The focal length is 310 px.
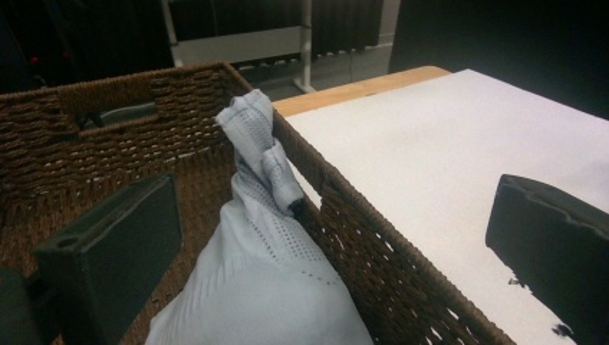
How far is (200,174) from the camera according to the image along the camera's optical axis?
38.4 centimetres

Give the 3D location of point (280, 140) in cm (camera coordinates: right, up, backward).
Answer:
(-2.0, 2.8, -26.2)

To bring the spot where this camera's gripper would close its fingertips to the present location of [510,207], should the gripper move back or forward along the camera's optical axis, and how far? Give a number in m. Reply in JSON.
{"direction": "back", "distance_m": 0.035}

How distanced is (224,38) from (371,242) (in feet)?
5.815

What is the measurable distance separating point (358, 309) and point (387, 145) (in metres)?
0.270

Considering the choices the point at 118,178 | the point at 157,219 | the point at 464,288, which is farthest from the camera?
the point at 118,178

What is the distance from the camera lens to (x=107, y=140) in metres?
0.350

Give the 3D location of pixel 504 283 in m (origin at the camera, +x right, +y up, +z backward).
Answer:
(0.180, -0.099, -0.278)

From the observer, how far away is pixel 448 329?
149 mm

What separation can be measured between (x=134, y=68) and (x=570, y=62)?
6.551 feet

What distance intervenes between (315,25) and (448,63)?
1300mm

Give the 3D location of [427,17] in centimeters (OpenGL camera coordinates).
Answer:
(53.9, 68.3, -136.1)

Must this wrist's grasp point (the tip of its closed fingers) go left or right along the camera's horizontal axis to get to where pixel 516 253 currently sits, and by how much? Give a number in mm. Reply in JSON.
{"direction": "right", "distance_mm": 44}

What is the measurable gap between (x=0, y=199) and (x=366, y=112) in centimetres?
48.3

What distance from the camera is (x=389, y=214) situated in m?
0.342

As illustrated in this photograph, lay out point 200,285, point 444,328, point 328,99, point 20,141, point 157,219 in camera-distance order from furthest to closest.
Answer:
point 328,99, point 20,141, point 200,285, point 444,328, point 157,219

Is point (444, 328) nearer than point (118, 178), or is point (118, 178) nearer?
point (444, 328)

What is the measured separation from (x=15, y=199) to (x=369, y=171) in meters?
0.402

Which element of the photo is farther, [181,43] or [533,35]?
[181,43]

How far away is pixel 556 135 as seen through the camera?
1.560 feet

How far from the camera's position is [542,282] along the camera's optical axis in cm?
7.2

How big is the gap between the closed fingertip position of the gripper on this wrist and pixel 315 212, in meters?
0.139

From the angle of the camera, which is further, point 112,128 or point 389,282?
point 112,128

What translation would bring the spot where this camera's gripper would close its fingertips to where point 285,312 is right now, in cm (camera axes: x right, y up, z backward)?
(-2.1, -7.6, -7.2)

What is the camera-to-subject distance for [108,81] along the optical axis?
31.8cm

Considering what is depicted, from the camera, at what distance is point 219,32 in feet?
5.945

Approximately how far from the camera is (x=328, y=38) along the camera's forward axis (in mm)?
2431
